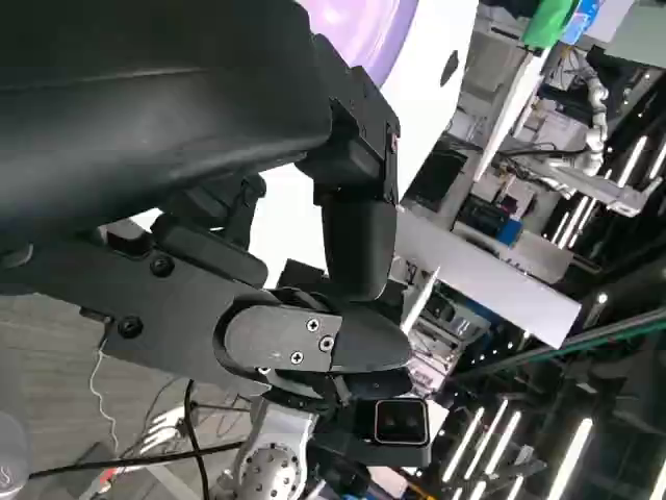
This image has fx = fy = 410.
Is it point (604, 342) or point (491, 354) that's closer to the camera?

Point (604, 342).

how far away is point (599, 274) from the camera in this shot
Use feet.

About 15.5 ft.

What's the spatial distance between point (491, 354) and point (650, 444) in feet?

About 6.7 ft.

